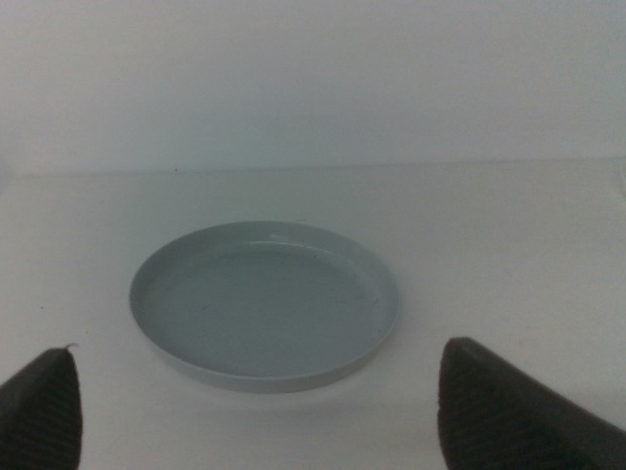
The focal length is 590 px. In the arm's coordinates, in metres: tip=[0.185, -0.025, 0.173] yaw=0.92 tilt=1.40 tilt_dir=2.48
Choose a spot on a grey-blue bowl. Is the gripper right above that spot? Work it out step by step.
Grey-blue bowl: pixel (265, 303)
Going straight down, the gripper lands: below the image
Gap right in the image: about 0.021 m
Gap up in the image: about 0.247 m
Image right, in the arm's axes = (cos(yaw), sin(yaw)) = (cos(0.92), sin(0.92)) = (0.606, 0.796)
Image up, in the arm's axes = (-sin(yaw), cos(yaw)) = (-0.796, 0.606)
Move = gap right * image right + gap up * image up = 0.021 * (0.606, 0.796) + 0.247 * (-0.796, 0.606) = (-0.184, 0.166) m
Goal = tip + move = (0.185, -0.025) + (-0.184, 0.166) = (0.001, 0.141) m
Distance to move = sqrt((-0.184)^2 + 0.166^2) = 0.248 m
Lined up (within 0.02 m)? 0.248 >= 0.02, so no
